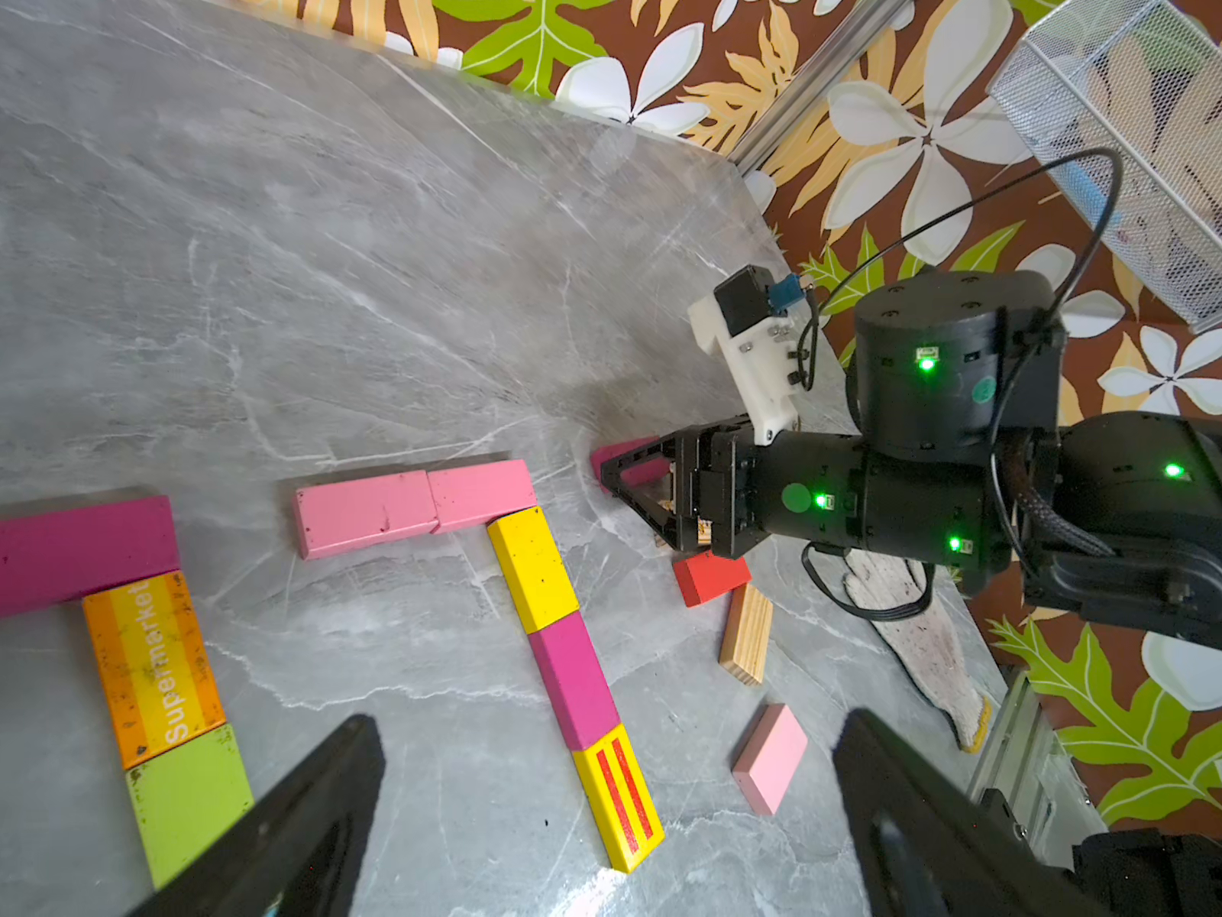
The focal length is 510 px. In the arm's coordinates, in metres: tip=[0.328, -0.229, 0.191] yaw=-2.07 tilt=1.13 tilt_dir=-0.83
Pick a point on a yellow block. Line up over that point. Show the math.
Yellow block: pixel (160, 689)
Spot straight below the gripper: (369, 772)
Gap right in the picture ≈ -0.079 m
Gap up in the picture ≈ 0.022 m
Picture right, in the arm's axes = (cos(yaw), sin(yaw)) = (cos(-2.07), sin(-2.07)) = (-0.479, -0.878)
Picture up, in the arm's axes = (-sin(yaw), cos(yaw)) = (0.878, -0.479)
Move = gap right × picture right + gap up × picture up = -0.079 × (-0.479, -0.878) + 0.022 × (0.878, -0.479) = (0.057, 0.059) m
Target = tip + move = (0.328, -0.229) + (0.057, 0.059) = (0.385, -0.170) m
Length of the move = √(0.057² + 0.059²) = 0.082 m
Lined up before moving (within 0.02 m)? 0.082 ≥ 0.02, so no
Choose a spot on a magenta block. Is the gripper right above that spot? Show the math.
Magenta block: pixel (562, 647)
Spot straight below the gripper: (369, 772)
Gap right in the picture ≈ 0.083 m
Gap up in the picture ≈ 0.055 m
Picture right, in the arm's axes = (cos(yaw), sin(yaw)) = (cos(-2.07), sin(-2.07)) = (-0.479, -0.878)
Picture up, in the arm's axes = (-sin(yaw), cos(yaw)) = (0.878, -0.479)
Move = gap right × picture right + gap up × picture up = 0.083 × (-0.479, -0.878) + 0.055 × (0.878, -0.479) = (0.009, -0.099) m
Target = tip + move = (0.328, -0.229) + (0.009, -0.099) = (0.337, -0.328) m
Length of the move = √(0.009² + (-0.099)²) = 0.099 m
Lined up (within 0.02 m)? 0.099 ≥ 0.02, so no
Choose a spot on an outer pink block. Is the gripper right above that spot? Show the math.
Outer pink block: pixel (766, 766)
Spot straight below the gripper: (369, 772)
Gap right in the picture ≈ 0.237 m
Gap up in the picture ≈ 0.006 m
Picture right, in the arm's axes = (cos(yaw), sin(yaw)) = (cos(-2.07), sin(-2.07)) = (-0.479, -0.878)
Picture up, in the arm's axes = (-sin(yaw), cos(yaw)) = (0.878, -0.479)
Move = gap right × picture right + gap up × picture up = 0.237 × (-0.479, -0.878) + 0.006 × (0.878, -0.479) = (-0.108, -0.211) m
Target = tip + move = (0.328, -0.229) + (-0.108, -0.211) = (0.220, -0.440) m
Length of the move = √((-0.108)² + (-0.211)²) = 0.237 m
Lined up (within 0.02 m)? 0.237 ≥ 0.02, so no
